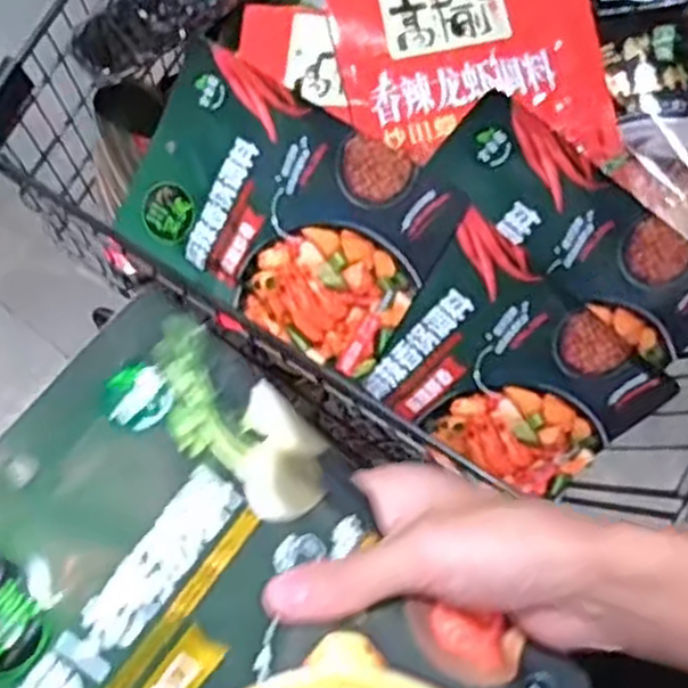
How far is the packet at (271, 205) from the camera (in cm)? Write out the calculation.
Endpoints: (141, 162), (417, 324)
True size ≈ 23.3 cm
Size in pixels = √((417 − 141)² + (324 − 162)²) = 320 px
Focal length ≈ 890 px
Distance = focal length × true size ÷ size in pixels = 890 × 23.3 ÷ 320 = 64.8 cm
